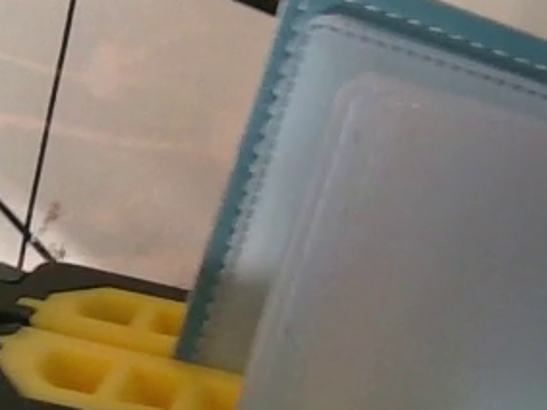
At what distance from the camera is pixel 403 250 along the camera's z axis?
84 millimetres

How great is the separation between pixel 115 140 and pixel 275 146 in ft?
0.420

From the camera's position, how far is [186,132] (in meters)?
0.196

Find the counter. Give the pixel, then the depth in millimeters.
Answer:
[147, 126], 209 millimeters

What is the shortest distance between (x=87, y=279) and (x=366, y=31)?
7.3cm

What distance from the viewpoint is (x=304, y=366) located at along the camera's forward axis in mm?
88

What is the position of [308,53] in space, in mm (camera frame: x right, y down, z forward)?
(4, -19, 98)

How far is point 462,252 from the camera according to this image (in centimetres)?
8.4

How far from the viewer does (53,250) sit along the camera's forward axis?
25.0 cm

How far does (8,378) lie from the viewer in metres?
0.103

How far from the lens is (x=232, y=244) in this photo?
10.9 cm

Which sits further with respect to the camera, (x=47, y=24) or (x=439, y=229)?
(x=47, y=24)

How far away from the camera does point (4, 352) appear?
108 millimetres

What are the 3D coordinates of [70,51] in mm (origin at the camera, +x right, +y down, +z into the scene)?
(-63, -48, 241)

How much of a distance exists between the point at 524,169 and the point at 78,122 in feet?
0.589

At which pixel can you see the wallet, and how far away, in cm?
[532, 263], 8.5 cm

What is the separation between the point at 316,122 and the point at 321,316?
2.7cm

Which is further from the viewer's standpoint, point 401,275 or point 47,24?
point 47,24

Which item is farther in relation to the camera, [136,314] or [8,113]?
[8,113]
